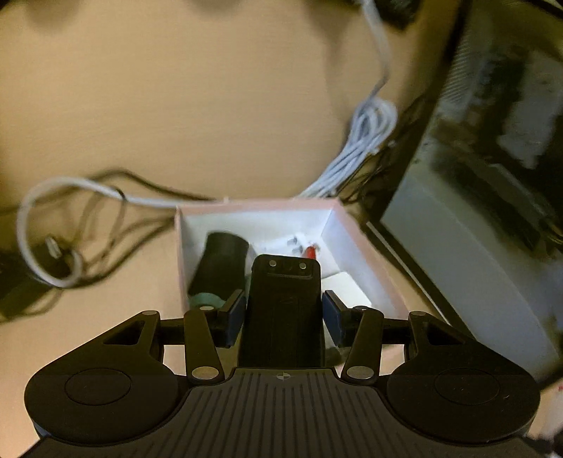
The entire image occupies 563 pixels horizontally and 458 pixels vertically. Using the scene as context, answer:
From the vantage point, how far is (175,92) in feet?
0.712

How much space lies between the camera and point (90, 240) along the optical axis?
10.50 inches

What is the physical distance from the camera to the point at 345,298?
0.871 feet

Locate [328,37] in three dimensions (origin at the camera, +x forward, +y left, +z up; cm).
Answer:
(23.6, -5.1, 21.8)

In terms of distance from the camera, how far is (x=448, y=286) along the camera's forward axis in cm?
27.7

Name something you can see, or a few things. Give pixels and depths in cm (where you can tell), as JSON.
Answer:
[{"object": "teal ring", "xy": [206, 300]}, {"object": "open pink box", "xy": [355, 229], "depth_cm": 28.4}, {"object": "coiled white cable", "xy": [366, 140]}]

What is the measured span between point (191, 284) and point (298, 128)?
222 mm

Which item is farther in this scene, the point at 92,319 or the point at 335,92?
the point at 335,92

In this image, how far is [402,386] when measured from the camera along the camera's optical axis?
0.172ft

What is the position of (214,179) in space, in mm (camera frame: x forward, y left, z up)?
(312, 84, 63)

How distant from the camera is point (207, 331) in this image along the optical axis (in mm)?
80

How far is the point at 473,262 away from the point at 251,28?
0.345 m

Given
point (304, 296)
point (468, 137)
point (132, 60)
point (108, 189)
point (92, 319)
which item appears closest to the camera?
point (304, 296)

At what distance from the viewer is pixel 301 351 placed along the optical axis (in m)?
0.115

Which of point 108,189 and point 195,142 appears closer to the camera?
point 108,189

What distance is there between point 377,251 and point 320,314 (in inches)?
10.74

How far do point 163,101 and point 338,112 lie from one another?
22.0 cm

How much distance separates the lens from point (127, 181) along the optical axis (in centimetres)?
25.2
